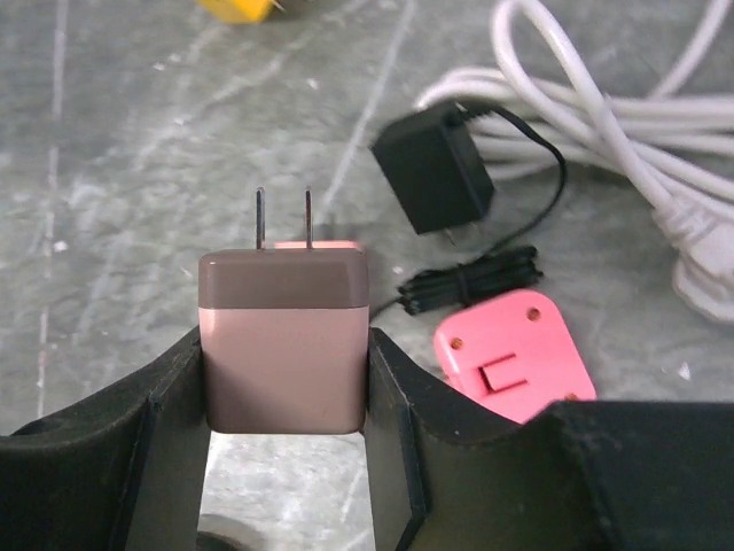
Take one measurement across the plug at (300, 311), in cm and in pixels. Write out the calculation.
Physical span ≈ 4.0 cm
Endpoints: (198, 311), (368, 311)
Span in the image = 368 − 198 = 170 px
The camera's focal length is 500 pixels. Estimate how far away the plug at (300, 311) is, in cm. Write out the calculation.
Depth = focal length × physical span / span in the image = 500 × 4.0 / 170 = 11.8 cm
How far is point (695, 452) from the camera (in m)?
0.032
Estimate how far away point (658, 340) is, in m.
0.222
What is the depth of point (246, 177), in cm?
27.1
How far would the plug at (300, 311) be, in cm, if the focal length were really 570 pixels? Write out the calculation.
Depth = focal length × physical span / span in the image = 570 × 4.0 / 170 = 13.4 cm
